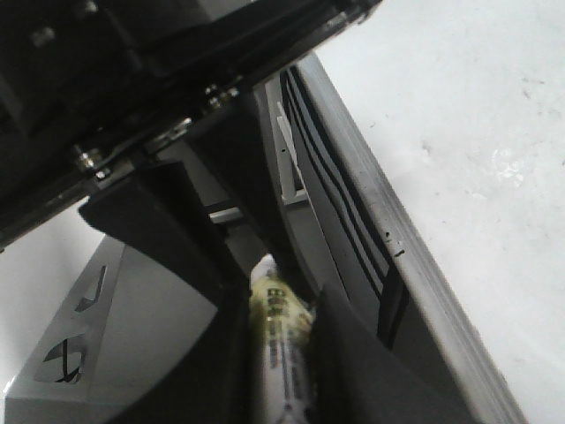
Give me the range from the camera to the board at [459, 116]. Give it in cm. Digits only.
24.1

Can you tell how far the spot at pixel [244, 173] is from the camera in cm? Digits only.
13.3

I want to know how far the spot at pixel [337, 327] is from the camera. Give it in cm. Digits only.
8.8

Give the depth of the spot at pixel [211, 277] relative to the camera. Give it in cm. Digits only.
14.2

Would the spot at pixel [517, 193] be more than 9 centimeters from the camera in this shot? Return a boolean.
True

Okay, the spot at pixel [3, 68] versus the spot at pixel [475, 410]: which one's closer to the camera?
spot at pixel [3, 68]

